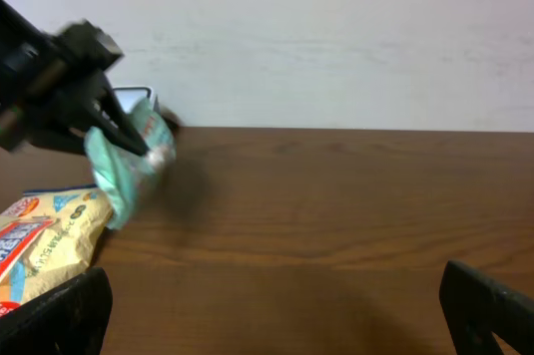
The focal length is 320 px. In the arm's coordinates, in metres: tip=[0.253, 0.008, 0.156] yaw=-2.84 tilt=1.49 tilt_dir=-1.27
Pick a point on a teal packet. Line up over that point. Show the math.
Teal packet: pixel (127, 173)
Going straight down, the gripper lands: below the picture
Offset right in the picture ≈ -0.113 m
Offset up in the picture ≈ 0.157 m
Picture right, in the arm's axes = (cos(yaw), sin(yaw)) = (cos(-2.84), sin(-2.84)) = (-0.955, -0.297)
Picture up, in the arm's axes = (-sin(yaw), cos(yaw)) = (0.297, -0.955)
Move = offset right × picture right + offset up × picture up = -0.113 × (-0.955, -0.297) + 0.157 × (0.297, -0.955) = (0.155, -0.116) m
Target = tip + move = (0.253, 0.008) + (0.155, -0.116) = (0.408, -0.108) m
Length of the move = √(0.155² + (-0.116)²) = 0.194 m
Lined up already (within 0.02 m)? 0.194 ≥ 0.02, so no
